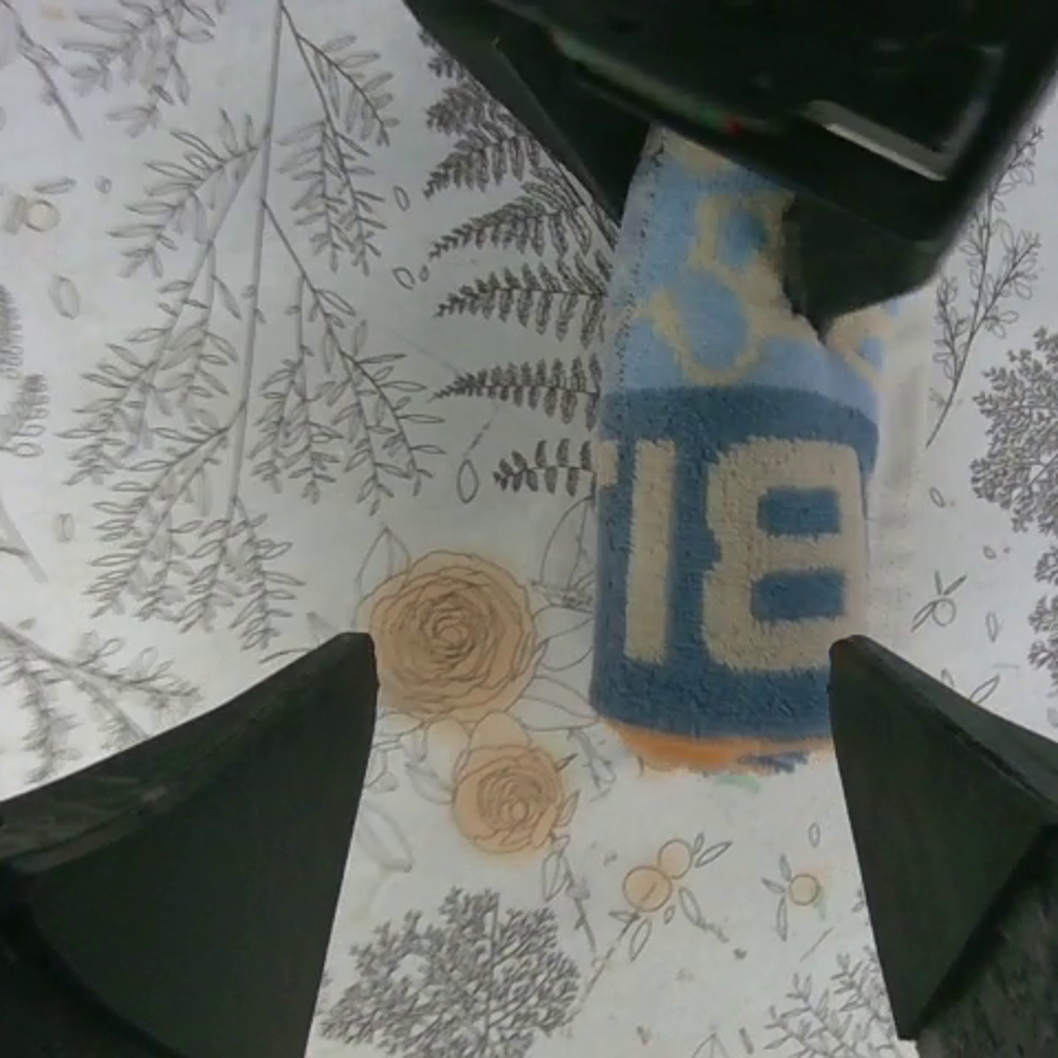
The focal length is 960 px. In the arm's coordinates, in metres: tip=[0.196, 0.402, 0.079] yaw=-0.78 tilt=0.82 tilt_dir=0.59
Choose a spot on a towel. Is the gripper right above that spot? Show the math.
Towel: pixel (737, 413)
Spot straight below the gripper: (537, 589)
Offset right in the picture ≈ 0.026 m
Offset up in the picture ≈ 0.037 m
Picture right, in the arm's axes = (cos(yaw), sin(yaw)) = (cos(-0.78), sin(-0.78)) = (0.711, -0.703)
Picture up, in the arm's axes = (-sin(yaw), cos(yaw)) = (0.703, 0.711)
Move = offset right × picture right + offset up × picture up = 0.026 × (0.711, -0.703) + 0.037 × (0.703, 0.711) = (0.044, 0.008) m
Target = tip + move = (0.196, 0.402) + (0.044, 0.008) = (0.240, 0.410) m
Distance to move = √(0.044² + 0.008²) = 0.045 m
Lined up (within 0.02 m)? 0.045 ≥ 0.02, so no
